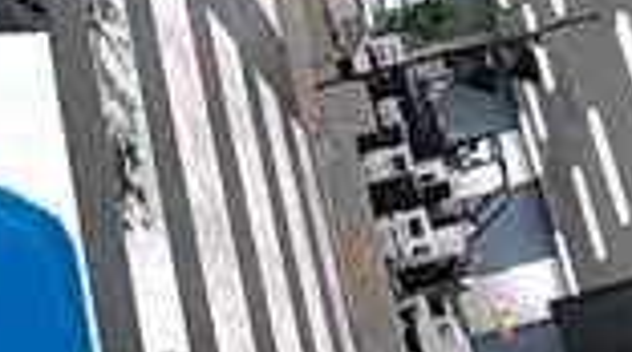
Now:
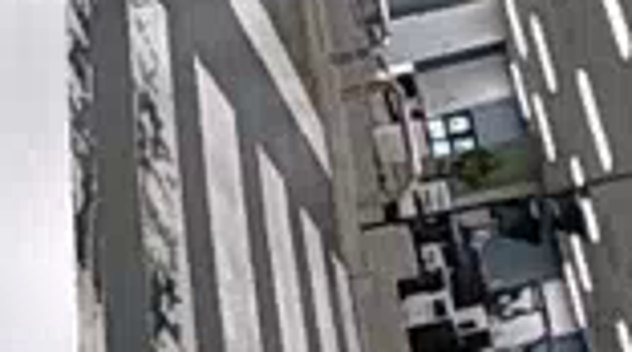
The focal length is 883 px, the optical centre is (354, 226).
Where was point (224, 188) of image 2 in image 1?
[178, 54]
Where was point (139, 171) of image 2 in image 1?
[91, 35]
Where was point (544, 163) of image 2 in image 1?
[497, 11]
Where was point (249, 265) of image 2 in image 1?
[208, 127]
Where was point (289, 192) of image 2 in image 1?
[242, 54]
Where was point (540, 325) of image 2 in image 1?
[498, 175]
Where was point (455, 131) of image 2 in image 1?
out of view
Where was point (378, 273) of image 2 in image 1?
[337, 130]
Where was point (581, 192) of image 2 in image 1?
[534, 38]
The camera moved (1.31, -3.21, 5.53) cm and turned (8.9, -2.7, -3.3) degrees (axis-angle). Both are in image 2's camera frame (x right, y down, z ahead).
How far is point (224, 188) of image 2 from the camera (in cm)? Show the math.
In image 1: (178, 54)
Lens distortion: small
Without the rotation = (178, 54) rotated by (-8.9, 2.7, 3.3) degrees = (230, 186)
Disparity in x = 230 - 224 = 6 px, too small to triangulate
Depth ~ 401.6 cm
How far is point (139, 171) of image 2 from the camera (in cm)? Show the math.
In image 1: (91, 35)
Lens distortion: small
Without the rotation = (91, 35) rotated by (-8.9, 2.7, 3.3) degrees = (148, 163)
Disparity in x = 148 - 139 = 9 px, too small to triangulate
Depth ~ 302.5 cm
